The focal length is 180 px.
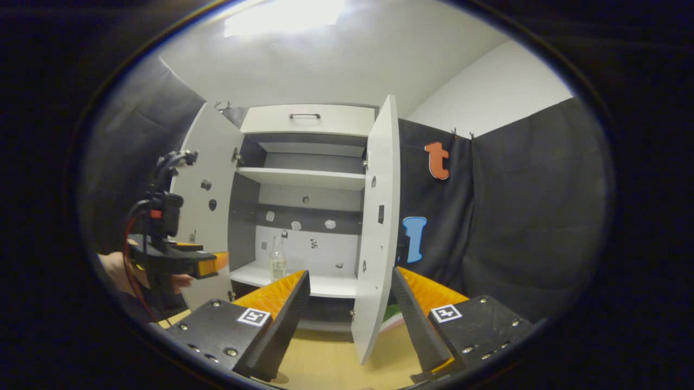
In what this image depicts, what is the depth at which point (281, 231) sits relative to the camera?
784 mm

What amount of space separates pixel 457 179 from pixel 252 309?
1266 mm

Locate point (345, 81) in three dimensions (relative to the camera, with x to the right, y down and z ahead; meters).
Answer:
(-0.032, -1.695, 1.729)

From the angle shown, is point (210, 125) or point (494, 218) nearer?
point (210, 125)

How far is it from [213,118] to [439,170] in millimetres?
1187

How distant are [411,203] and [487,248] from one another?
641mm

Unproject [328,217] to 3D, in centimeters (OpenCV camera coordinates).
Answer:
(-9.2, 9.9, 81.9)

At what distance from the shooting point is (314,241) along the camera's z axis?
79.7 cm

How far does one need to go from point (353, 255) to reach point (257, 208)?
1.755 ft

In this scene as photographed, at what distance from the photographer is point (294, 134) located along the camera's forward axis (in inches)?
22.57

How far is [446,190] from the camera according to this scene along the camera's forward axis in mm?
1001

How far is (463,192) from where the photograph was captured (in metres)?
1.000

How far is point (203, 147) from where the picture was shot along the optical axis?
1.034ft

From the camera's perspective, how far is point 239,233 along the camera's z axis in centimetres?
58.6

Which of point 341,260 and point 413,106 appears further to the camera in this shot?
point 413,106

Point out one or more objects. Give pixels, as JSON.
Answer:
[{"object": "light wooden tabletop", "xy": [330, 357]}]

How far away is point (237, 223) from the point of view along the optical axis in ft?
1.846

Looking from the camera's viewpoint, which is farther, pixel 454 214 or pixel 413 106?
pixel 413 106
